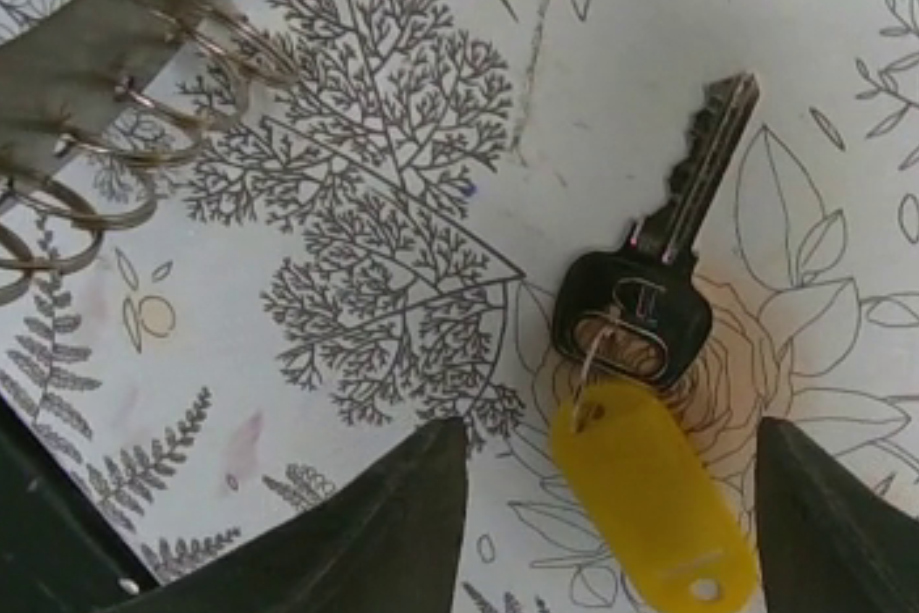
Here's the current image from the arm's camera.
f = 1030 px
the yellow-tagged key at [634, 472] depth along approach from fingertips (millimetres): 8
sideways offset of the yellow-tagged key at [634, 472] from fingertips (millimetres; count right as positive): 4
